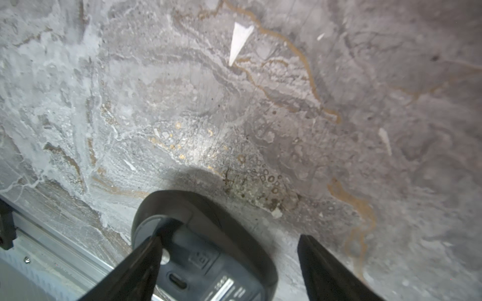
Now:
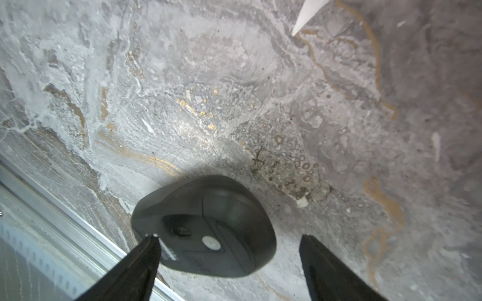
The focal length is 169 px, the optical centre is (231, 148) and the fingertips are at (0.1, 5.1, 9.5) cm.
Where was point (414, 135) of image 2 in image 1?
[361, 134]
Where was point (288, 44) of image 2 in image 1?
[228, 73]
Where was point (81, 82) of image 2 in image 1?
[71, 136]
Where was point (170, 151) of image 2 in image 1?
[152, 184]
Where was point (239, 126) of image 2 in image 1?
[205, 152]
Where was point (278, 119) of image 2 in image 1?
[236, 140]
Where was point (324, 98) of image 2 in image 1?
[271, 115]
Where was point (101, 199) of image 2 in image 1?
[105, 235]
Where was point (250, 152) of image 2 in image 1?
[220, 174]
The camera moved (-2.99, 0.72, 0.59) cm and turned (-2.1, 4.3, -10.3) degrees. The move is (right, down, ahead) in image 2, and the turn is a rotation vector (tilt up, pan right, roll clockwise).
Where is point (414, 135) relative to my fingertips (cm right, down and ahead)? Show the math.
In image 1: (361, 134)
Lens distortion: small
With the camera's turn undone = (361, 134) rotated by (2.1, -4.3, 10.3) degrees = (343, 150)
Parallax in x = 343 - 414 = -71 px
Pixels from centre = 343 - 231 = 112 px
Depth = (focal length * move right - pixels from centre * move ahead) / parallax = (169 * (-2.99) - 112 * 0.59) / (-71) = (-505.31 - 66.08) / (-71) = -571.39 / (-71) = 8.0 cm
Right of the camera = (x - centre x) * depth / focal length = (414 - 231) * 8.0 / 169 = 8.7 cm
Down from the camera = (y - centre y) * depth / focal length = (135 - 148) * 8.0 / 169 = -0.6 cm
Offset = (right, down, depth) - fingertips = (8.7, -0.6, 8.0) - (0.1, 5.1, 9.5) = (8.6, -5.7, -1.5) cm
Would the fingertips close on that exact spot? no
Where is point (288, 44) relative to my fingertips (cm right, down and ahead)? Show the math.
In image 1: (228, 73)
Lens distortion: small
With the camera's turn undone = (228, 73) rotated by (2.1, -4.3, 10.3) degrees = (229, 65)
Parallax in x = 229 - 288 = -59 px
Pixels from centre = 229 - 231 = -2 px
Depth = (focal length * move right - pixels from centre * move ahead) / parallax = (169 * (-2.99) - (-2) * 0.59) / (-59) = (-505.31 - (-1.18)) / (-59) = -504.13 / (-59) = 8.5 cm
Right of the camera ~ 2.9 cm
Down from the camera ~ -4.9 cm
Offset = (right, down, depth) - fingertips = (2.9, -4.9, 8.5) - (0.1, 5.1, 9.5) = (2.8, -10.0, -1.0) cm
Would the fingertips close on that exact spot? no
